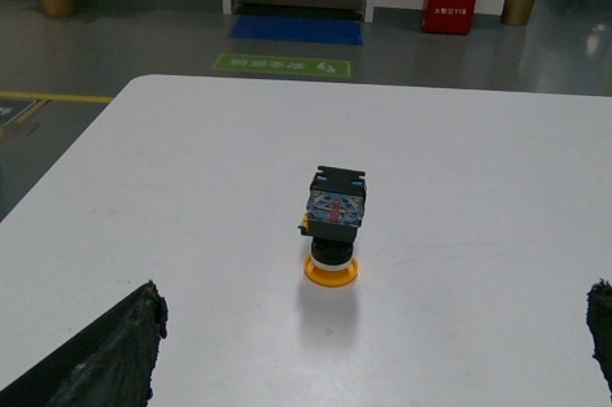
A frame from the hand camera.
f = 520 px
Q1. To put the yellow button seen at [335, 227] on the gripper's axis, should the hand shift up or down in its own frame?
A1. down

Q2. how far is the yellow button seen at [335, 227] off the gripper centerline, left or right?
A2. left 2 millimetres

